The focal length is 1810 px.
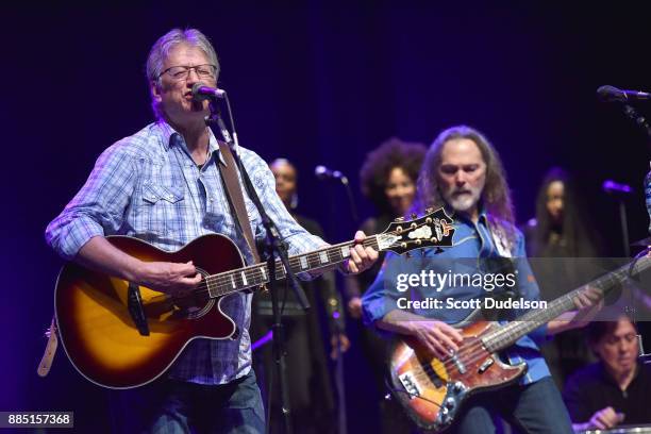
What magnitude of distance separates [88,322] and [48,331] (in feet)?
2.00

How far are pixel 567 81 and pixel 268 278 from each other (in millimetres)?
9641

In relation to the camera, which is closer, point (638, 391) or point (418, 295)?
point (418, 295)

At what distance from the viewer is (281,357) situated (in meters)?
7.25

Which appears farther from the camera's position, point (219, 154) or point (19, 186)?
point (19, 186)

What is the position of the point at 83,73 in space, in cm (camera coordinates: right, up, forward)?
(-154, 91, 1149)

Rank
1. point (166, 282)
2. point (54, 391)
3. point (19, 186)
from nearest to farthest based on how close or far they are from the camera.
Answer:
point (166, 282) < point (54, 391) < point (19, 186)

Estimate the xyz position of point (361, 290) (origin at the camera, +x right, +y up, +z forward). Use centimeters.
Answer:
(27, -57, 1392)

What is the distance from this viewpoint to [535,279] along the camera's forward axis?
32.3ft

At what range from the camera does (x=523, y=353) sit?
9586mm

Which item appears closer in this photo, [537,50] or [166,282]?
[166,282]

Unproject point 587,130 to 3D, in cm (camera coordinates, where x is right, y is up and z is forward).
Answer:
(244, 81, 1681)

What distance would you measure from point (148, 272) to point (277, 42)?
9.16m

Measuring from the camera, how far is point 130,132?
37.4 ft

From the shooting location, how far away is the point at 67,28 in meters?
11.6

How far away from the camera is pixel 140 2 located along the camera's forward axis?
12.5 meters

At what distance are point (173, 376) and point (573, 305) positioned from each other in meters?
3.03

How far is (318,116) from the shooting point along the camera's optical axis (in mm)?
16656

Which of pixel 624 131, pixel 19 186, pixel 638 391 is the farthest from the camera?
pixel 624 131

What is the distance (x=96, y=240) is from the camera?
735cm

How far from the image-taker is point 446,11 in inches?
680

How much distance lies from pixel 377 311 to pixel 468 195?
0.84 metres

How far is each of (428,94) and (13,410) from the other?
8.98 m
